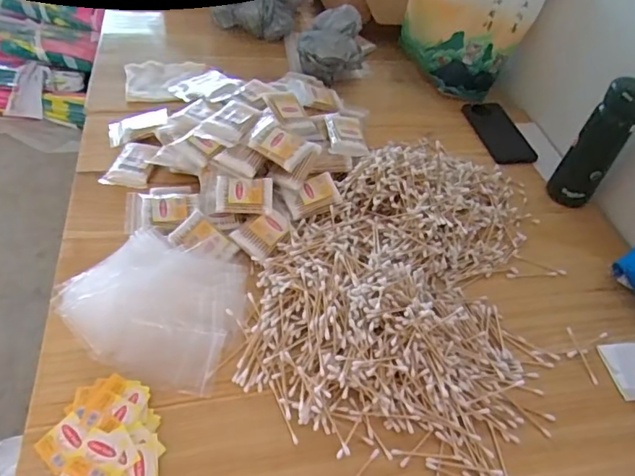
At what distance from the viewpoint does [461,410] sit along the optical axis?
19.71 inches

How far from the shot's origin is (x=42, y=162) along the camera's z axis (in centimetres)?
147.0

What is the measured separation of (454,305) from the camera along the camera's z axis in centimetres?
58.9

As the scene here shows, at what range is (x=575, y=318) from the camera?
0.589m

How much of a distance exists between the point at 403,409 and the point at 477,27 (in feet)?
2.128

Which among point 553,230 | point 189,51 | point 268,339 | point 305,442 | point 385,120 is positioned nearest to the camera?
point 305,442

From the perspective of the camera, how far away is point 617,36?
2.274ft

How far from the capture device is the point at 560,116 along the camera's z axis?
78.4cm

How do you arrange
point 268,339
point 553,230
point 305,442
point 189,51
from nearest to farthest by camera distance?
point 305,442
point 268,339
point 553,230
point 189,51

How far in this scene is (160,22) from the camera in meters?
1.247

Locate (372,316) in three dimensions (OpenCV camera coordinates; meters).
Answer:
(0.059, 0.084, 0.532)

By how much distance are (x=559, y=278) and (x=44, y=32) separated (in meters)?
1.567

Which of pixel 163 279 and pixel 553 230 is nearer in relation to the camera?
pixel 163 279

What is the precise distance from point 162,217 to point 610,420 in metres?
0.543

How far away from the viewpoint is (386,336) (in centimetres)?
53.1

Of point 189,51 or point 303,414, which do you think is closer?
point 303,414

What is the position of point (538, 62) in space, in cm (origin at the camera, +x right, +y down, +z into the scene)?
(36.6, -29.1, 82.1)

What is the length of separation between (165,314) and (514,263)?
0.430 metres

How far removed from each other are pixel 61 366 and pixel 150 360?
8.7cm

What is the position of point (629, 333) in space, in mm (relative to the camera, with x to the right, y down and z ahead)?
(365, 111, 582)

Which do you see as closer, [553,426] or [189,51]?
[553,426]

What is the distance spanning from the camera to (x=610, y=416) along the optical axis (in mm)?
510

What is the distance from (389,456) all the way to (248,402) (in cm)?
14.7
